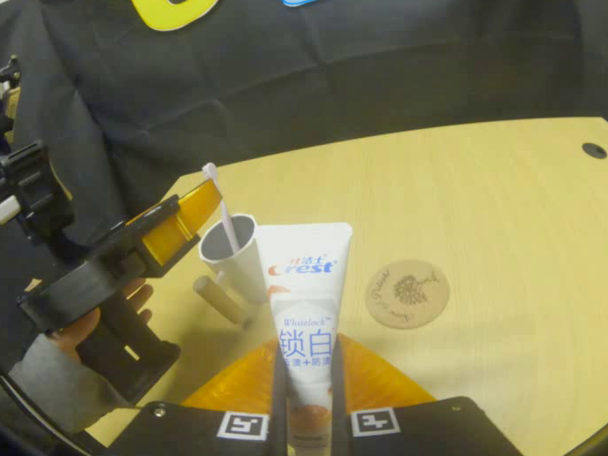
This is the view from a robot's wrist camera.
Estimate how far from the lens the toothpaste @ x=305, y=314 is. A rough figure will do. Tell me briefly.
Roughly 12 cm.

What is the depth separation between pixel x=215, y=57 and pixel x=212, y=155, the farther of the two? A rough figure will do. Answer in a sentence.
Pixel x=212, y=155 is farther by 22 cm.

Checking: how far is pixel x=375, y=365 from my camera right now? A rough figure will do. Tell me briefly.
Looks like 11 cm.

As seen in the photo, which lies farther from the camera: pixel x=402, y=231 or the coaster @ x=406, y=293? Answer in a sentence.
Pixel x=402, y=231 is more distant.

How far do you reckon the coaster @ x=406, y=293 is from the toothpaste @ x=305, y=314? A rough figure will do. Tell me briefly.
About 21 cm.

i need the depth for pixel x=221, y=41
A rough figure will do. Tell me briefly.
Depth: 53 cm.

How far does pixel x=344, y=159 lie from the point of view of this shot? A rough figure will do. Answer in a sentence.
I'd say 56 cm.

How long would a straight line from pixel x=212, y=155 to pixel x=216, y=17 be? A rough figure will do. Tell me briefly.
Straight line: 46 cm.

